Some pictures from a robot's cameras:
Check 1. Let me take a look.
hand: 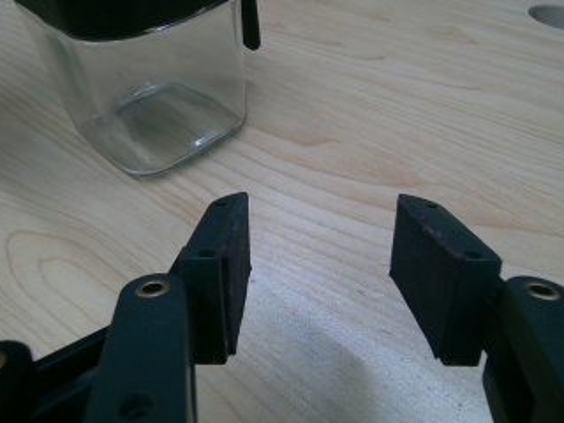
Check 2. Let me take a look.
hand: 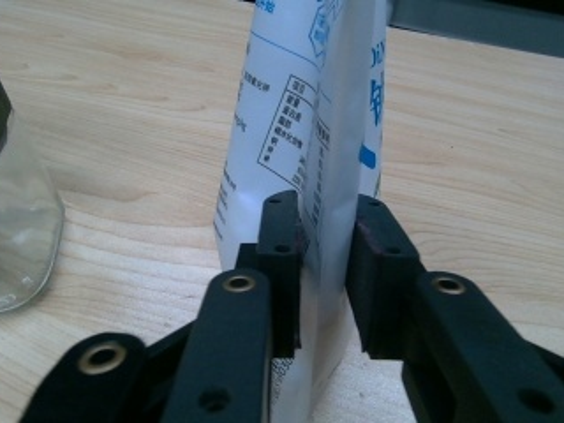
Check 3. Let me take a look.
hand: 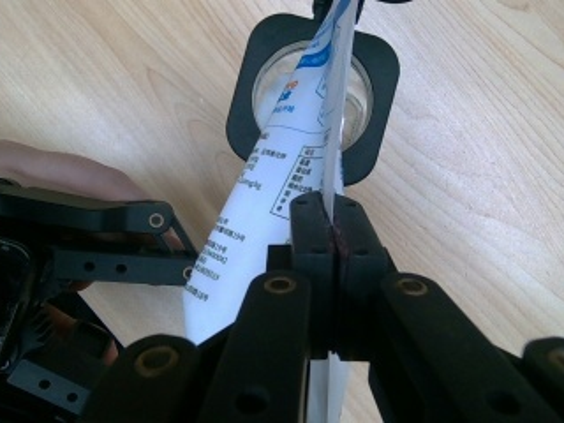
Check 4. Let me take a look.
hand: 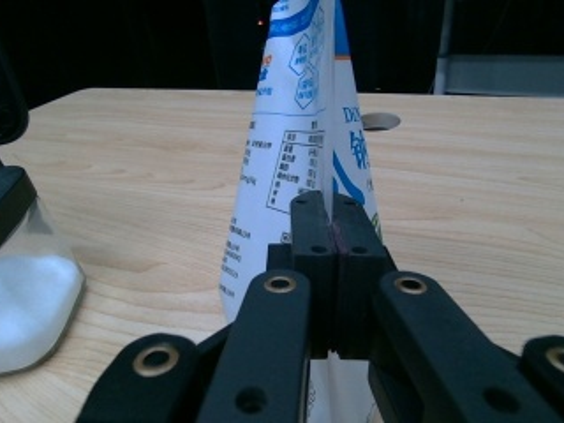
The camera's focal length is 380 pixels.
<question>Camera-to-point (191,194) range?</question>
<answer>The distance from the camera to point (191,194) is 32.0 cm.</answer>
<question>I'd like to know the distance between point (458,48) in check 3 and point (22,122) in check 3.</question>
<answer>Point (458,48) in check 3 and point (22,122) in check 3 sit about 30.5 cm from each other.</answer>
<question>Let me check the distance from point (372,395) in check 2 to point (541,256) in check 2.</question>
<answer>As the crow flies, point (372,395) in check 2 to point (541,256) in check 2 is 12.8 cm.</answer>
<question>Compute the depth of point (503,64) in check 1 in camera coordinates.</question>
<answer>The estimated depth of point (503,64) in check 1 from the camera is 25.1 cm.</answer>
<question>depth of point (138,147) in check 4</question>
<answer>The z-distance from the camera to point (138,147) in check 4 is 42.1 cm.</answer>
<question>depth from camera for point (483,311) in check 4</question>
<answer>The camera is separated from point (483,311) in check 4 by 18.5 cm.</answer>
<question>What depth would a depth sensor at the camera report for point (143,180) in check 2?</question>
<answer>Point (143,180) in check 2 has a depth from the camera of 23.4 cm.</answer>
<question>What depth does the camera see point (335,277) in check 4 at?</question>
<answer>From the look of it, point (335,277) in check 4 is 8.2 cm from the camera.</answer>
